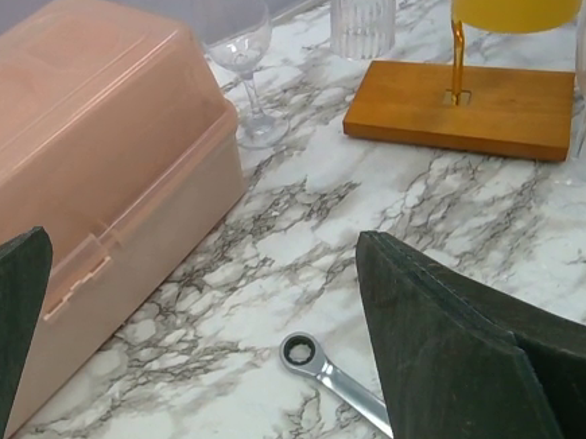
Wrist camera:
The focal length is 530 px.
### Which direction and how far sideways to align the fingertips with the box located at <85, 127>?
left: 9.8 centimetres

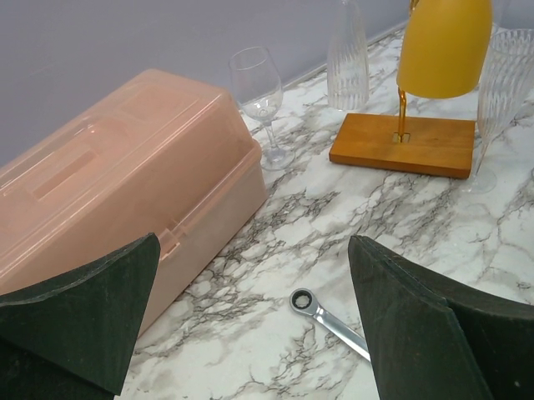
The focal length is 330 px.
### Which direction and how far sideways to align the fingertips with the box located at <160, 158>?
left: 11.4 centimetres

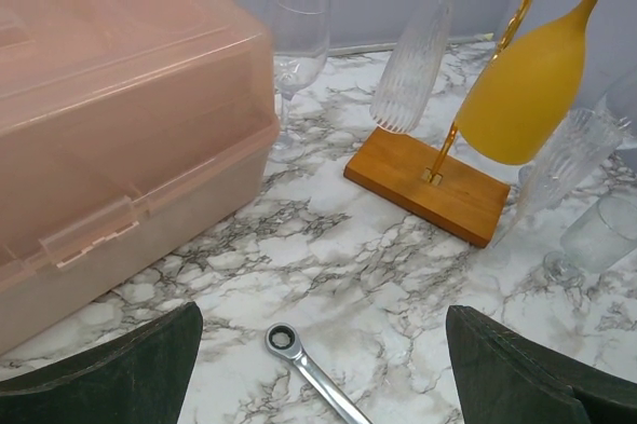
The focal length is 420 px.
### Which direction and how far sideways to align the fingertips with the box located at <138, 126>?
left: 14.5 centimetres

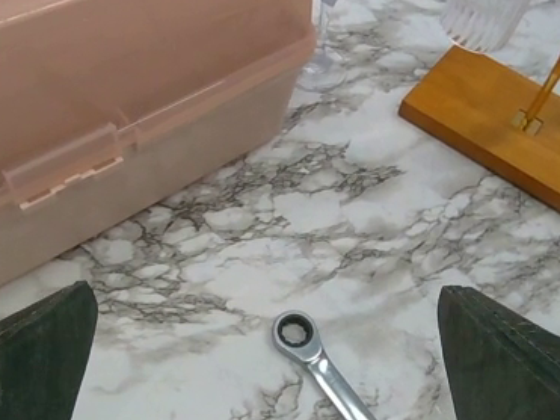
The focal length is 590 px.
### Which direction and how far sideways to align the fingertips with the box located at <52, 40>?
left: 11.9 centimetres

